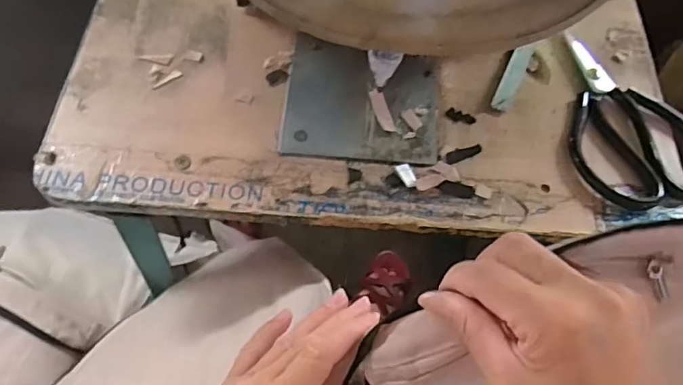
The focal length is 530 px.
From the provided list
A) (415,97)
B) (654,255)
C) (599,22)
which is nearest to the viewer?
(654,255)

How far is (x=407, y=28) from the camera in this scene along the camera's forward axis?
22.5cm

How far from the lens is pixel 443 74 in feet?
1.447

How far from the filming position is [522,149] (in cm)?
41.1

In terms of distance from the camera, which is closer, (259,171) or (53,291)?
(259,171)

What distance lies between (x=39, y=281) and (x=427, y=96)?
45.6 cm

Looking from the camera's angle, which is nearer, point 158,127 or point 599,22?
point 158,127

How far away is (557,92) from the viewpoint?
43.4 centimetres

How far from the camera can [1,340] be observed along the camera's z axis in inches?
21.38

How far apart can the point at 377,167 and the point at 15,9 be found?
1234 mm

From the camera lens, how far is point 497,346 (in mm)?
251

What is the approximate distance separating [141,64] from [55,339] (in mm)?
313

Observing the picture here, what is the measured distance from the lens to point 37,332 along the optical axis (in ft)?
1.796

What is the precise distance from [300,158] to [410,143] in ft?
0.280

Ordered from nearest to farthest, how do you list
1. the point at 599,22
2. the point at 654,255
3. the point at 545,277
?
the point at 545,277, the point at 654,255, the point at 599,22

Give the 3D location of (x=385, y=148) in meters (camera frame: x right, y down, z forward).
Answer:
(0.034, -0.034, 0.403)

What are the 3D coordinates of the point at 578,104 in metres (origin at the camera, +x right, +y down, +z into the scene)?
(0.192, -0.072, 0.426)

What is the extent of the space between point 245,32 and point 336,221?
0.616 ft

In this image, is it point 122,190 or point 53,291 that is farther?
point 53,291

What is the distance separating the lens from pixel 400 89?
0.430m

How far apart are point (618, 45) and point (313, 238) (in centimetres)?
70.5

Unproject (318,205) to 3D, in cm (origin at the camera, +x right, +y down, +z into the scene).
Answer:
(-1.7, 1.0, 38.1)

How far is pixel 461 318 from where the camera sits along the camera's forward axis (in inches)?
10.46
